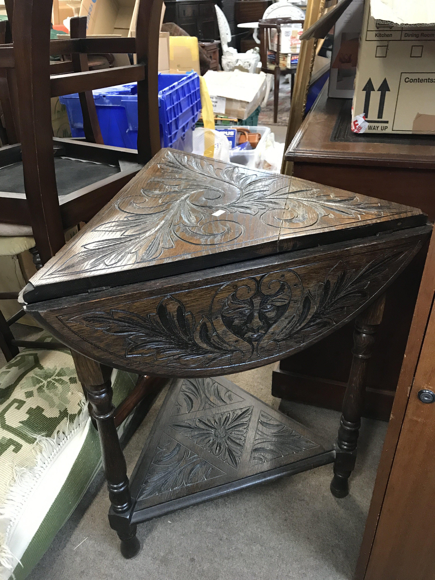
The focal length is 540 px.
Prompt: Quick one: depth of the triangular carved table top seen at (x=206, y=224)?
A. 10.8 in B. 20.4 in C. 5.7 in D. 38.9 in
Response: D

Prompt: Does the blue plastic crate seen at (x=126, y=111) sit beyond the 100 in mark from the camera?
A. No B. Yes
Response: A

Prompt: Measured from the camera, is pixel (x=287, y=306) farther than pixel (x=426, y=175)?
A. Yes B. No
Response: B

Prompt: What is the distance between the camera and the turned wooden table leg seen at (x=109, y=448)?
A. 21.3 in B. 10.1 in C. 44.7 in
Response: C

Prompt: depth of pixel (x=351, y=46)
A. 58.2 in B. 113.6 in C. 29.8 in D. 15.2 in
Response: A

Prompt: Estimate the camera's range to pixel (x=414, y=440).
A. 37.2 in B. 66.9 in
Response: A

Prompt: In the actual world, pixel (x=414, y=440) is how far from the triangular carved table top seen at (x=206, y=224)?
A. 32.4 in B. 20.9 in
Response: B

